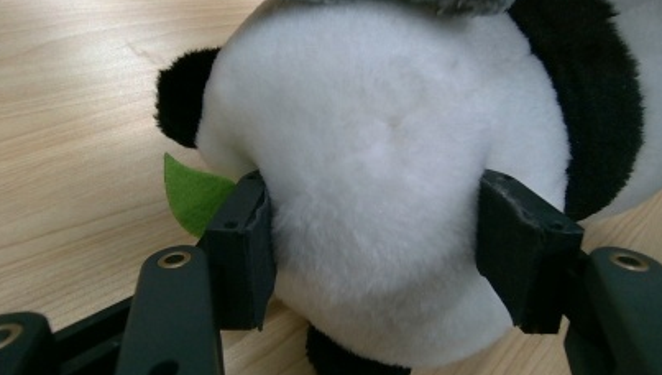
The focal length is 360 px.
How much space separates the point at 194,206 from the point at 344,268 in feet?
0.164

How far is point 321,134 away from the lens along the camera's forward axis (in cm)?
7.8

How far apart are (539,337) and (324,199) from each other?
0.151 m

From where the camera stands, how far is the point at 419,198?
77mm

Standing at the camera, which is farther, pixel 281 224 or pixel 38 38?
pixel 38 38

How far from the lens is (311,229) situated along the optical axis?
3.13 inches

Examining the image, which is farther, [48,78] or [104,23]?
[104,23]

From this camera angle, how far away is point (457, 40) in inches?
3.24

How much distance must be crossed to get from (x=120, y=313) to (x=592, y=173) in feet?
0.443

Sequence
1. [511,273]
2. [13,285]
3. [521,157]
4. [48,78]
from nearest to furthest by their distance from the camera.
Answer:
[511,273], [521,157], [13,285], [48,78]

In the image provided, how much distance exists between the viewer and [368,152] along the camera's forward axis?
77 mm

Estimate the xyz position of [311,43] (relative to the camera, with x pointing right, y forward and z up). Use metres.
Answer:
(-0.004, 0.079, 0.032)

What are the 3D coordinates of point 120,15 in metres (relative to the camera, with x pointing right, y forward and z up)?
(-0.143, 0.244, 0.117)

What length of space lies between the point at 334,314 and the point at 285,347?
68 mm

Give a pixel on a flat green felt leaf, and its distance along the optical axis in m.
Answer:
(193, 193), 0.100 m

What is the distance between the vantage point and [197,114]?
0.345ft

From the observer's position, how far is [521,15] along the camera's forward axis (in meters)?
0.101

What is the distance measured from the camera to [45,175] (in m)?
0.159
